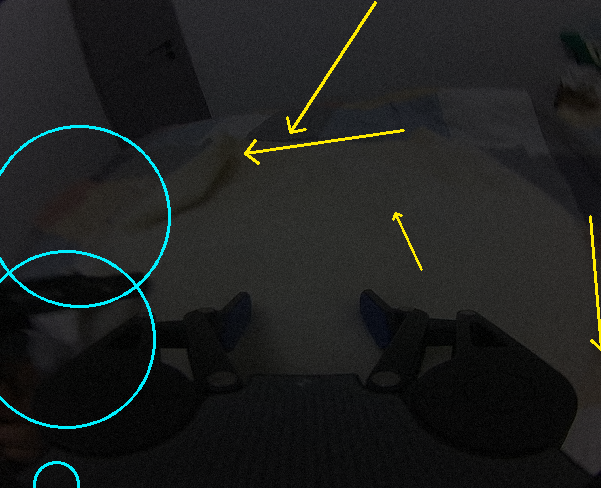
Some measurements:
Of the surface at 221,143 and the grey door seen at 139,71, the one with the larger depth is the grey door seen at 139,71.
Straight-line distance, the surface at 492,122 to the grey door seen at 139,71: 159.3 centimetres.
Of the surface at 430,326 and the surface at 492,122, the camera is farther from the surface at 492,122.
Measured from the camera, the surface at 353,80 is 91.5 centimetres away.
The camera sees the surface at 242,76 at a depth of 100.5 centimetres.
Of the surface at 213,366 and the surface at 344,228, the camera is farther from the surface at 344,228.
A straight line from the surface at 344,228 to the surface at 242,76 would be 107.9 centimetres long.
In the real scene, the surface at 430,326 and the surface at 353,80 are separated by 104.6 centimetres, point to point.
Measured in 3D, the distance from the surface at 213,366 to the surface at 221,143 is 31.8 centimetres.
